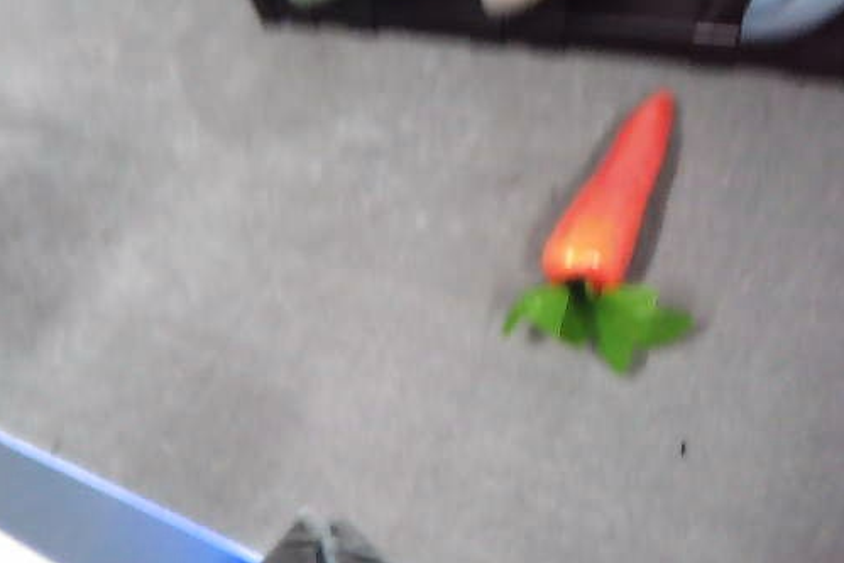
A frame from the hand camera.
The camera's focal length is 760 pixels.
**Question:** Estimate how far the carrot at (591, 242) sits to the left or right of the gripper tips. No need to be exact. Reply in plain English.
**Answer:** Laterally, the carrot at (591, 242) lies away from the gripper tips by 13 cm right.

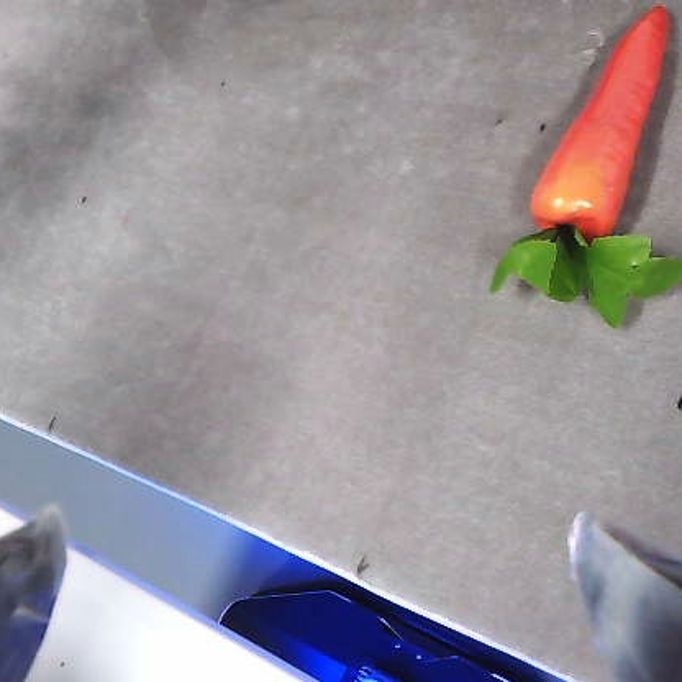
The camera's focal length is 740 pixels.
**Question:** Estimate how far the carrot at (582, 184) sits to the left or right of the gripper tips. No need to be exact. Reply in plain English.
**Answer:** Laterally, the carrot at (582, 184) lies away from the gripper tips by 12 cm right.

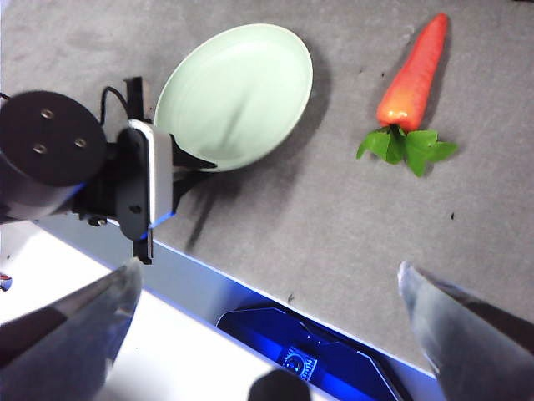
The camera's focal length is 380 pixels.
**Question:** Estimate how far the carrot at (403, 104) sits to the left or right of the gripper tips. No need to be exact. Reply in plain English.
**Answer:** Laterally, the carrot at (403, 104) lies away from the gripper tips by 12 cm right.

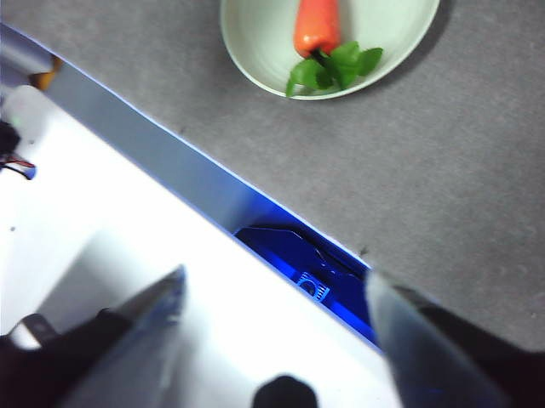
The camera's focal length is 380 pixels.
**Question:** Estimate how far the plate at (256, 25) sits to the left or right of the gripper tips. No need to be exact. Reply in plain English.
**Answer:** Laterally, the plate at (256, 25) lies away from the gripper tips by 2 cm left.

